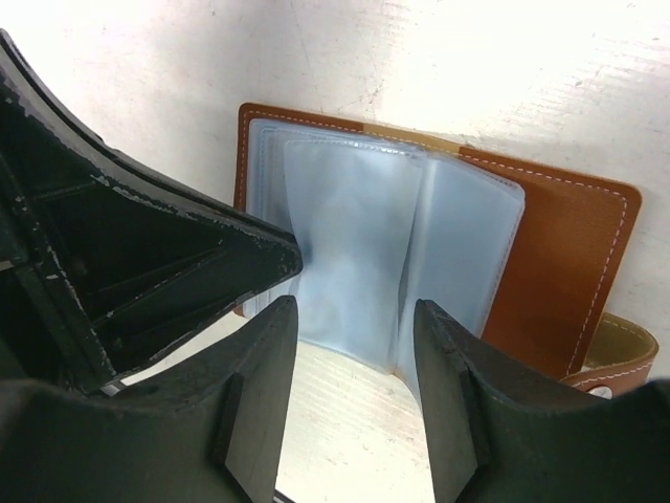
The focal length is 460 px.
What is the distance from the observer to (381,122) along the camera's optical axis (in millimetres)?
176

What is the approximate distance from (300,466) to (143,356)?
14.2cm

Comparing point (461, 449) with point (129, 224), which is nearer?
point (461, 449)

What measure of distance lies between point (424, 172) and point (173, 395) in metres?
0.122

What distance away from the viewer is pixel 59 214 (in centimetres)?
12.6

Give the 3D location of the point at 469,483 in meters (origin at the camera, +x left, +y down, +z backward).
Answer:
(-0.022, 0.038, -0.072)

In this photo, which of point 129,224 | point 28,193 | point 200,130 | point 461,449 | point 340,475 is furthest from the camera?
point 340,475

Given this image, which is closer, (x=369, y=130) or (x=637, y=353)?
(x=637, y=353)

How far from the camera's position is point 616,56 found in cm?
13.2

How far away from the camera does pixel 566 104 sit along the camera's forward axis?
0.143 meters

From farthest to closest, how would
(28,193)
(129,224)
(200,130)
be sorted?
1. (200,130)
2. (129,224)
3. (28,193)

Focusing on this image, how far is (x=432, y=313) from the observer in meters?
0.123

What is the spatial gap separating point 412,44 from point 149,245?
0.114m

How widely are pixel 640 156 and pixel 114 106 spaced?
24.5cm

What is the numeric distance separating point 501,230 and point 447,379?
8.4cm

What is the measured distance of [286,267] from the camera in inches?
7.22

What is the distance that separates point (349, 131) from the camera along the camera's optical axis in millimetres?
183

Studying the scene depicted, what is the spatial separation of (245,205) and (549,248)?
136 millimetres

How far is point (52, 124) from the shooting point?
115mm

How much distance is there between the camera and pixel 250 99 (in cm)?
20.3

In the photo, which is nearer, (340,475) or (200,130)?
(200,130)

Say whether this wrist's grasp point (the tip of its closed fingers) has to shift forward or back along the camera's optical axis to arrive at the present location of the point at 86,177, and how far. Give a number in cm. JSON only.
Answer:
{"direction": "back", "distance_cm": 2.5}

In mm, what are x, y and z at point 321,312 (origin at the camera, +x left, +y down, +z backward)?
(5, 27, -205)

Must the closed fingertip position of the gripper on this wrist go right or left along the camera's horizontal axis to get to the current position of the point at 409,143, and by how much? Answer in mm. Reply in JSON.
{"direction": "right", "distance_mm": 22}

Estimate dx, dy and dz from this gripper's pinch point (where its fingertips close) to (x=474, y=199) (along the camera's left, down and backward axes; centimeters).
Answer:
(-4.4, -3.6, -1.0)

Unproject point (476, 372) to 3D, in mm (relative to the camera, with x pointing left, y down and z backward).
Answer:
(-26, 22, -82)

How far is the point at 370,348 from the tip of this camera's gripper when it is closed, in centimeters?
5.8
